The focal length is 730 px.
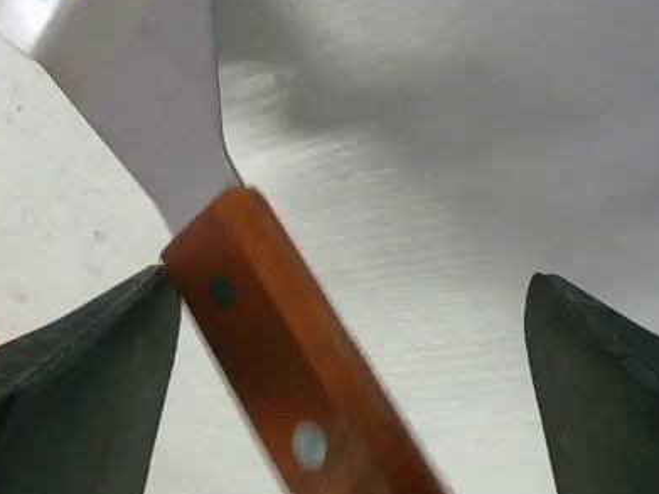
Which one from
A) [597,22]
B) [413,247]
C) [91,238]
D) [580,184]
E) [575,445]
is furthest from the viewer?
[91,238]

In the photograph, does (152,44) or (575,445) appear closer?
(575,445)

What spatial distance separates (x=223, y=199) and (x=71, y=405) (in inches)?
1.77

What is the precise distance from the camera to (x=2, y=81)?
0.607 feet

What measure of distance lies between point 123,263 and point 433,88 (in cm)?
10.6

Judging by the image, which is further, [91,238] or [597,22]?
[91,238]

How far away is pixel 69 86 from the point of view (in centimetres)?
17.5

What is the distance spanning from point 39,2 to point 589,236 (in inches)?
5.43

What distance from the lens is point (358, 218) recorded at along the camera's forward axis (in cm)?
18.1

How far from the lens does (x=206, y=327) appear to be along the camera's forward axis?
0.433 ft

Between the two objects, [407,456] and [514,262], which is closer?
[407,456]

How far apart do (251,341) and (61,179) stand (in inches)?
3.90

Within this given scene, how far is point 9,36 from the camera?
0.176m

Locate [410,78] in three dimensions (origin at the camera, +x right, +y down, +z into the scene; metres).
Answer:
(0.018, -0.036, 0.155)

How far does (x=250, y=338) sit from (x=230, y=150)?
2.59 inches

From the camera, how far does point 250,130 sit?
0.571 ft

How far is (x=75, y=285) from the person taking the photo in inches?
8.76

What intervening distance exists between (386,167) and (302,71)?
0.097 ft

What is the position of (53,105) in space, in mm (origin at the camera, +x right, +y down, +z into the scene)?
(-69, -36, 185)

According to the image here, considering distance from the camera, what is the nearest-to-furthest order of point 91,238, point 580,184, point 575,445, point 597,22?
1. point 575,445
2. point 597,22
3. point 580,184
4. point 91,238

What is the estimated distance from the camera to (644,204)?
0.158 meters

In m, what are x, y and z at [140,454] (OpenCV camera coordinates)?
(-0.032, 0.035, 0.128)

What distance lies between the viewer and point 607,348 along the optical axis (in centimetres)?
9.9
